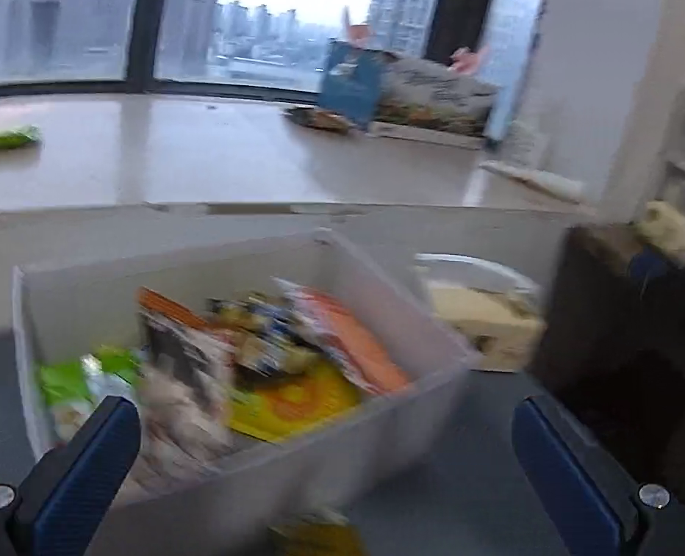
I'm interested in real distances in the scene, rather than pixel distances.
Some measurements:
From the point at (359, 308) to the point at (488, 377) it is 18.7 cm.
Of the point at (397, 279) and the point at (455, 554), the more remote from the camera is the point at (397, 279).
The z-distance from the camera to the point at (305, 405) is 33.4 cm.
